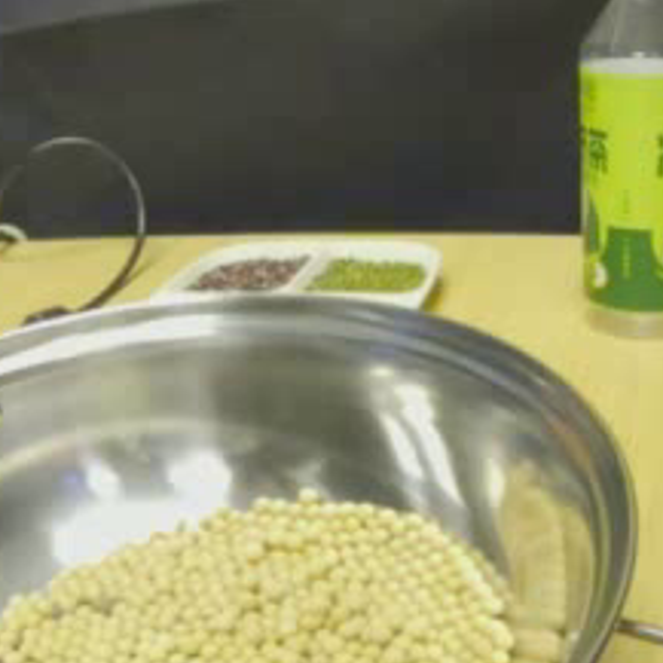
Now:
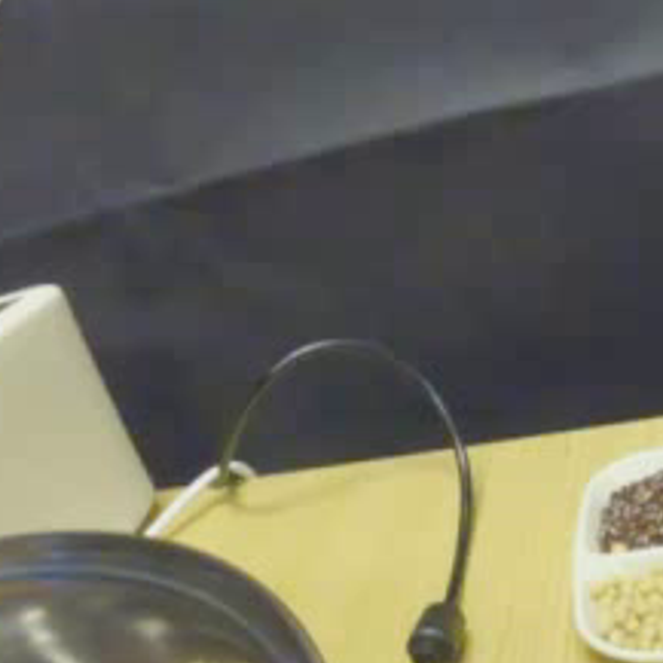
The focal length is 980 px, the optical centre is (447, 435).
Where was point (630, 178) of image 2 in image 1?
[343, 58]
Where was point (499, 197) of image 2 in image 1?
[243, 61]
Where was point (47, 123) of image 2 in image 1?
out of view
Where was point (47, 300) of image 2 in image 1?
out of view
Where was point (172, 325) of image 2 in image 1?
out of view
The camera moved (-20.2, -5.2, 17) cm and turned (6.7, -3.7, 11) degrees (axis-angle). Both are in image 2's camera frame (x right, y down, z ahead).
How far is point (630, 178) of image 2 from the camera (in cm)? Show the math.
Same point in image 1: (343, 58)
Lens distortion: too large to triangulate
Depth ~ 58.4 cm
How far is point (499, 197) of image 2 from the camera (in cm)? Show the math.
Same point in image 1: (243, 61)
Lens distortion: too large to triangulate
Depth ~ 60.1 cm
